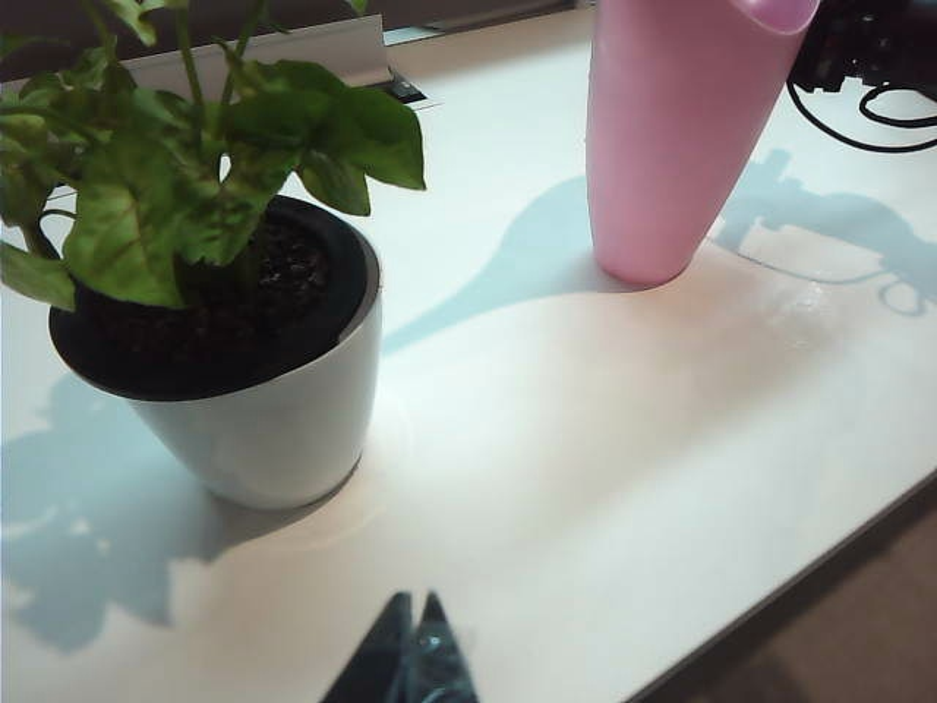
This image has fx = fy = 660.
**Question:** Left/right offset of the potted plant with respect to the end effector?
**Answer:** Left: 0.108 meters

**Question:** Find the depth of the potted plant.
**Answer:** 0.287 meters

